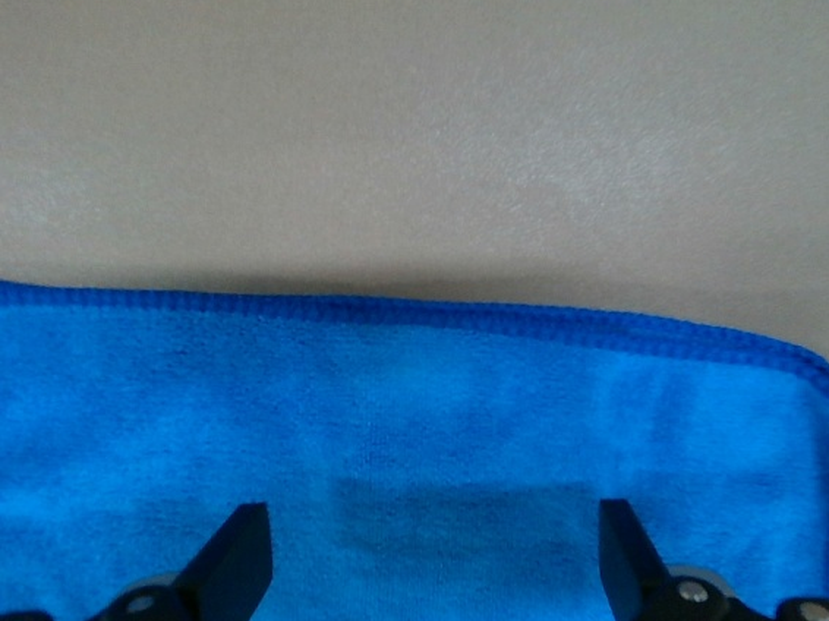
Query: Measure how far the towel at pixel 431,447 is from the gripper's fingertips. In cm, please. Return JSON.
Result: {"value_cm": 2.1}
